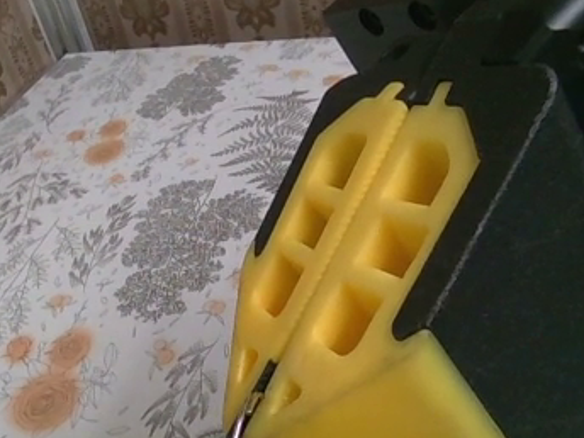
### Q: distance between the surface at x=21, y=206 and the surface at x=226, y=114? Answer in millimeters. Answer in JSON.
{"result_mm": 204}

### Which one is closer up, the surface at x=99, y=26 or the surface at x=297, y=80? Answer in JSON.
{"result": "surface at x=297, y=80"}

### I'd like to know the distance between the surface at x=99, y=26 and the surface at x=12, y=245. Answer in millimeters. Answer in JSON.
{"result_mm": 429}

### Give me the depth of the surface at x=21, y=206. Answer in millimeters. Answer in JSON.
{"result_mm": 554}

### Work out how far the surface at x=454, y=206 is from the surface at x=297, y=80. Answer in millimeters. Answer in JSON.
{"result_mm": 572}

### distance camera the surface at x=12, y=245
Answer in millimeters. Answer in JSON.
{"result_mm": 512}

